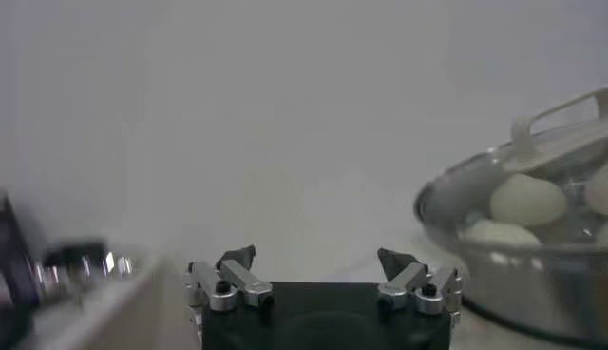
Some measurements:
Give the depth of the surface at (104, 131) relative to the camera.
about 0.660 m

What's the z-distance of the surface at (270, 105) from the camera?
about 0.660 m

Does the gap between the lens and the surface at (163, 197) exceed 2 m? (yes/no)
no

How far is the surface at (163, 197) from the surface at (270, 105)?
about 0.312 m

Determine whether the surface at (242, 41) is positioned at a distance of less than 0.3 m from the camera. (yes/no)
no

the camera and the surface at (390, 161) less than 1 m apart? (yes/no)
yes

